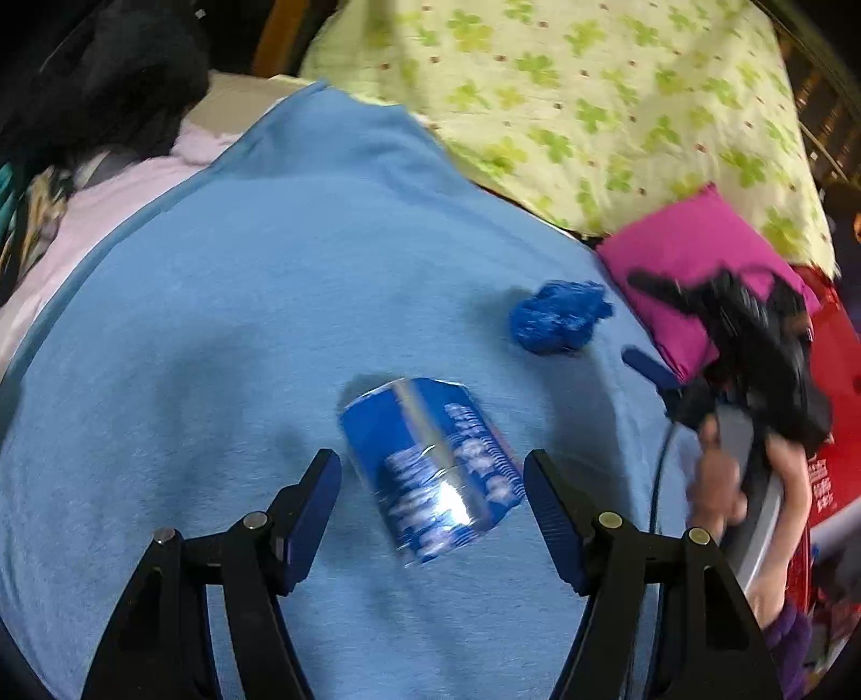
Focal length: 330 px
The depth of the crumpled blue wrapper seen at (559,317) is 24.9 cm.
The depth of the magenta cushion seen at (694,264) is 39.7 cm.
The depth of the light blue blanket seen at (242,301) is 18.8 cm.
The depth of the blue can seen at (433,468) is 13.6 cm.
